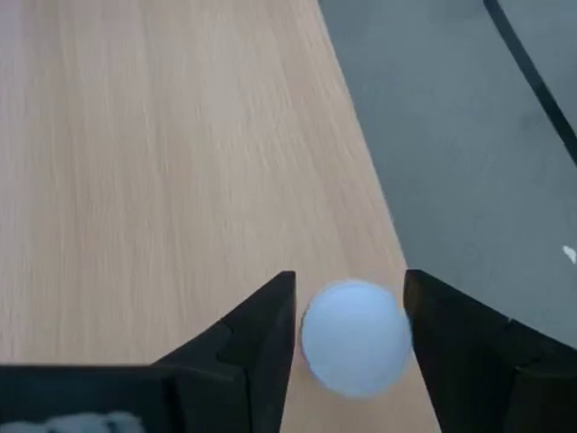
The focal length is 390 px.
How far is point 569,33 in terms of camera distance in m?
1.580

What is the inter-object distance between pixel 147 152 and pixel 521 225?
4.492 feet

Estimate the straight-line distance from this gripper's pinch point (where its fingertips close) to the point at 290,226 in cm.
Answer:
6.2

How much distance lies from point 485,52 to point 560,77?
0.321m

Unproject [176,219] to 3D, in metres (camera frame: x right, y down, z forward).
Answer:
(-0.047, 0.001, 0.166)

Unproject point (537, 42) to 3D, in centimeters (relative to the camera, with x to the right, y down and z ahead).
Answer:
(104.3, -72.7, 155.4)

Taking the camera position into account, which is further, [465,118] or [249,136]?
[465,118]

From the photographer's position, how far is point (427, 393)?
0.144 meters

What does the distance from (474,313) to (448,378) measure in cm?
1.5

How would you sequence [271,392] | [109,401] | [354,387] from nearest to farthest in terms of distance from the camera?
[109,401]
[271,392]
[354,387]

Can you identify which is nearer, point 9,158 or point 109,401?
point 109,401

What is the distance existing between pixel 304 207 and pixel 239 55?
8.8 cm

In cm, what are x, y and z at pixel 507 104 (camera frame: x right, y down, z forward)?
(84.0, -43.1, 143.3)

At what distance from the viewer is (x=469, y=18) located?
62.45 inches

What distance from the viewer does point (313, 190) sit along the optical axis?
0.173 m

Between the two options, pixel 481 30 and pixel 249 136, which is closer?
pixel 249 136

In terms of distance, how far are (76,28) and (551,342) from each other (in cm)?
23.3

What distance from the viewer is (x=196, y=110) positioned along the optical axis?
18.5 cm

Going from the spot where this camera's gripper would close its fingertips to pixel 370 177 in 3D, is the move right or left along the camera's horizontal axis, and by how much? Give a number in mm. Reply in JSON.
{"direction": "right", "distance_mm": 21}

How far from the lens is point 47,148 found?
17.6 centimetres

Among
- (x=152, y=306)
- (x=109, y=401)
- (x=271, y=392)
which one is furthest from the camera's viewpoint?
(x=152, y=306)

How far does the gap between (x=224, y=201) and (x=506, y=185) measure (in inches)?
54.59

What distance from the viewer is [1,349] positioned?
0.480ft

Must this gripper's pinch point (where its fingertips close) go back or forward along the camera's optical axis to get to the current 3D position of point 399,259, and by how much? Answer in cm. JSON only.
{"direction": "forward", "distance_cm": 5.5}

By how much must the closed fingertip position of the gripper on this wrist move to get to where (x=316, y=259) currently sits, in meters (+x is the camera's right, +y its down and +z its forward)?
(-0.005, -0.001, 0.054)

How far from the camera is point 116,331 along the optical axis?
0.149 m

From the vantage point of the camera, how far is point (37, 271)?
0.157 metres
